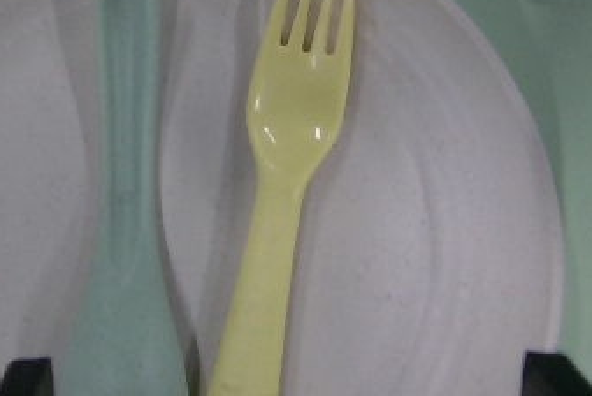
How does the arm need to move the fingertips, in the gripper frame, to reach the spoon?
Options: left by 3.9cm, up by 3.0cm and forward by 5.9cm | left by 3.9cm, down by 3.0cm and forward by 5.9cm | right by 3.9cm, up by 3.0cm and forward by 5.9cm | right by 3.9cm, down by 3.0cm and forward by 5.9cm
Answer:
left by 3.9cm, down by 3.0cm and forward by 5.9cm
What is the lateral distance, with direction, from the gripper tips to the fork?
Answer:
Right by 0.8cm
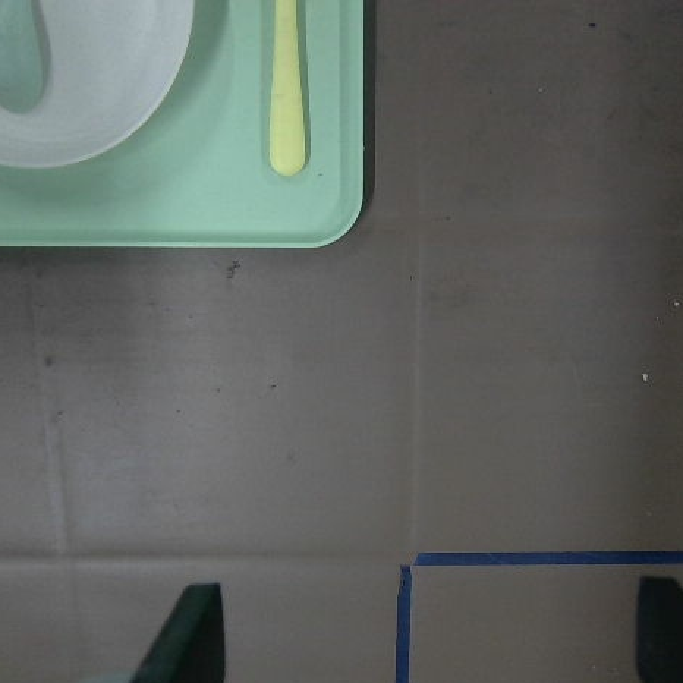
How does the arm need to move the fingertips, in the gripper frame, to reach the spoon @ (9, 32)?
Options: right by 22.9cm, down by 21.8cm and forward by 26.6cm | right by 22.9cm, up by 21.8cm and forward by 26.6cm | left by 22.9cm, down by 21.8cm and forward by 26.6cm | left by 22.9cm, up by 21.8cm and forward by 26.6cm
Answer:
left by 22.9cm, up by 21.8cm and forward by 26.6cm
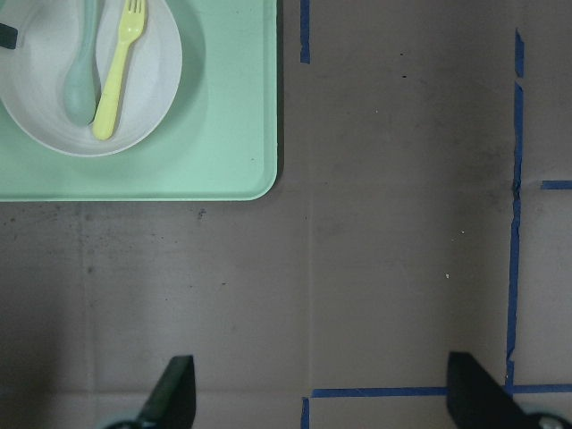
How does the arm need to move the fingertips, in the gripper frame, to reach the plate @ (34, 69)?
Options: right by 28.1cm, down by 18.0cm and forward by 29.8cm | left by 28.1cm, up by 18.0cm and forward by 29.8cm | left by 28.1cm, down by 18.0cm and forward by 29.8cm | right by 28.1cm, up by 18.0cm and forward by 29.8cm
Answer:
left by 28.1cm, up by 18.0cm and forward by 29.8cm
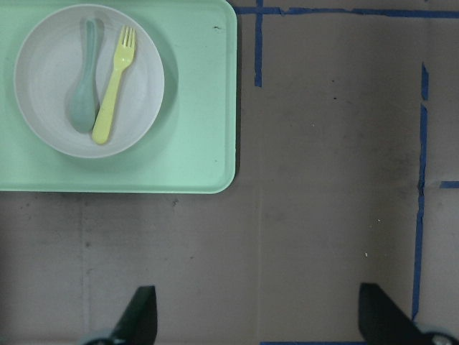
How does the arm need to move the fingertips, in the gripper frame, to reach the spoon?
Options: left by 21.2cm, up by 11.7cm and forward by 30.5cm | right by 21.2cm, up by 11.7cm and forward by 30.5cm | left by 21.2cm, down by 11.7cm and forward by 30.5cm | right by 21.2cm, down by 11.7cm and forward by 30.5cm
Answer:
left by 21.2cm, up by 11.7cm and forward by 30.5cm
